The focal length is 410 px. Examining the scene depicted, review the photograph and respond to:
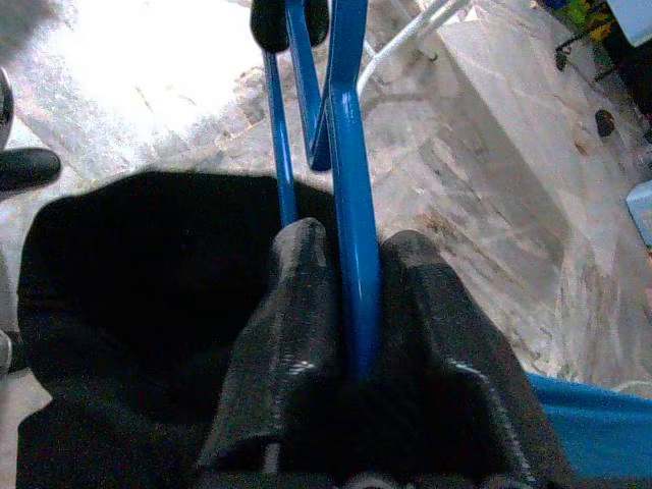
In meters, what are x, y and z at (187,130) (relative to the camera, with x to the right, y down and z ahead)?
(-0.293, -0.232, 0.891)

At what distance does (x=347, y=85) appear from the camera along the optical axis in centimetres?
8.9

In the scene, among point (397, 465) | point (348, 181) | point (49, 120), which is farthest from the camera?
point (49, 120)

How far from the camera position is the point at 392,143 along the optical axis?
3.864 ft

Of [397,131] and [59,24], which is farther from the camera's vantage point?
[397,131]

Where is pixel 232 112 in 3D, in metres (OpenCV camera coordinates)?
(-0.210, -0.289, 0.951)

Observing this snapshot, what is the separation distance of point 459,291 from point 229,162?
90.2 centimetres

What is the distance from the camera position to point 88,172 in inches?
30.86

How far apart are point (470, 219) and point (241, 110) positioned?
750 mm

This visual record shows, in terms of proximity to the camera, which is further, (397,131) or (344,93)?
(397,131)

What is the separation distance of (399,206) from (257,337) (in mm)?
1105

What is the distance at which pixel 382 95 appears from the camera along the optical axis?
119.9 centimetres

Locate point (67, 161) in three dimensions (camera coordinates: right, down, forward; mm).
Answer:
(-477, -144, 771)

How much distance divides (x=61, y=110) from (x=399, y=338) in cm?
91.8

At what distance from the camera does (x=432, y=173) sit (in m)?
1.234

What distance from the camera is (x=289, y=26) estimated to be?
0.510 feet

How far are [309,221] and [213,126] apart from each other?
35.40 inches

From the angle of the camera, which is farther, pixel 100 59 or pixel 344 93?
pixel 100 59

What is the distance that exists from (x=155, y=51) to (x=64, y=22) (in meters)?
0.165

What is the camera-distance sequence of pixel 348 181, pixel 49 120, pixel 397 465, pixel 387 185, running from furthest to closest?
1. pixel 387 185
2. pixel 49 120
3. pixel 348 181
4. pixel 397 465

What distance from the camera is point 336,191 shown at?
84 millimetres

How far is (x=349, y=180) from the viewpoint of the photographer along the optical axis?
83 millimetres

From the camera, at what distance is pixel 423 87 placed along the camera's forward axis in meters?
1.294
